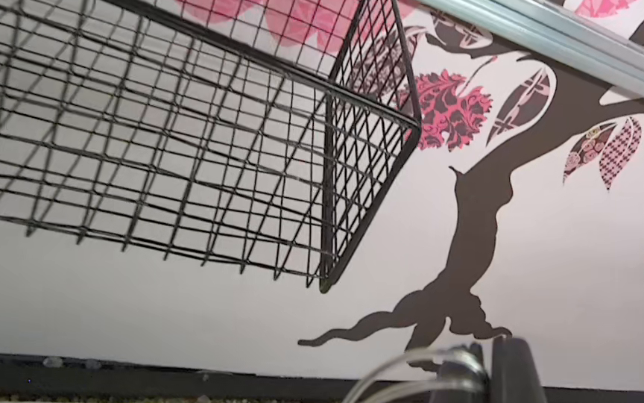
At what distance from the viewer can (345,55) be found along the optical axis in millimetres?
342

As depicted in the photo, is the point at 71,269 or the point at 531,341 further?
the point at 531,341

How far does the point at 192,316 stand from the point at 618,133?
16.67 inches

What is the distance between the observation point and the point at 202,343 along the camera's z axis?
55.2cm

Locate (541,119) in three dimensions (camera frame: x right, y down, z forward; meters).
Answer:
(0.191, -0.064, 0.409)

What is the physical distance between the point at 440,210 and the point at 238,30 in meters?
0.24

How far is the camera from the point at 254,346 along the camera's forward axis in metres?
0.56

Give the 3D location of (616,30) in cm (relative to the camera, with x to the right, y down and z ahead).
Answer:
(23.3, -12.5, 34.4)

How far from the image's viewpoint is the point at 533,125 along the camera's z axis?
0.41 meters

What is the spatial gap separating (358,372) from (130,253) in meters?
0.26

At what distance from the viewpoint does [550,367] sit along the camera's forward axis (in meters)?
0.67

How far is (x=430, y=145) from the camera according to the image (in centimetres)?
42.0

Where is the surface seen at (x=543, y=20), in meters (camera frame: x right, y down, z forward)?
(0.145, -0.111, 0.298)

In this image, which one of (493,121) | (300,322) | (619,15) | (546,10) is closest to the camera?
(546,10)

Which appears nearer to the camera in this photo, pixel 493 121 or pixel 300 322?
pixel 493 121

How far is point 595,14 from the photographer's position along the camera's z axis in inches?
13.10

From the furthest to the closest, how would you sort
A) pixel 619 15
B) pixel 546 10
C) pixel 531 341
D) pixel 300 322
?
1. pixel 531 341
2. pixel 300 322
3. pixel 619 15
4. pixel 546 10

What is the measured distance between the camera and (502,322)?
0.60 meters

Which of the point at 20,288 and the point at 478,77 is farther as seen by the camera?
the point at 20,288

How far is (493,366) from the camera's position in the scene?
8.7 cm

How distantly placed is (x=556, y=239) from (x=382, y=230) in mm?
200

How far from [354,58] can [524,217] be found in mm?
269

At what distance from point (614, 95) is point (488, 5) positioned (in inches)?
7.18
